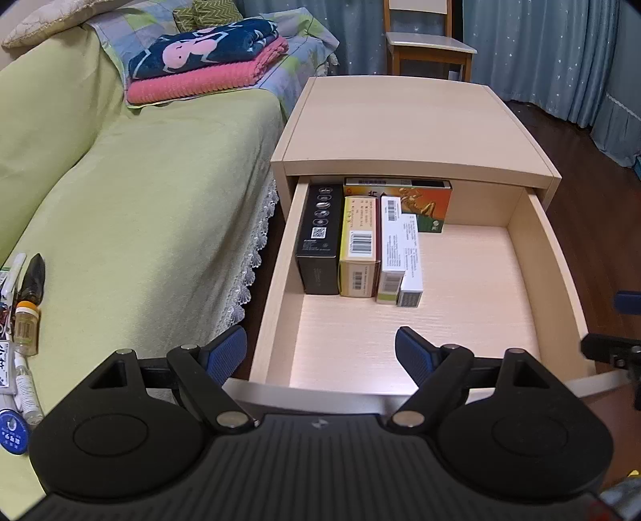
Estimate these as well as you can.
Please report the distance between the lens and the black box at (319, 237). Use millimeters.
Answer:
340 millimeters.
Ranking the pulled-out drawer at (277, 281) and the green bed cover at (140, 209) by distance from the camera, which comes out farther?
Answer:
The green bed cover.
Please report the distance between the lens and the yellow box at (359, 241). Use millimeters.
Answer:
336 millimeters.
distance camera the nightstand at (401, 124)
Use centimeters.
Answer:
40 centimeters.
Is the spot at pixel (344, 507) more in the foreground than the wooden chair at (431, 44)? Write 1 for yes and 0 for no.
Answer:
1
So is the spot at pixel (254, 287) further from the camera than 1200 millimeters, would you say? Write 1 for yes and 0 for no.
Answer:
0
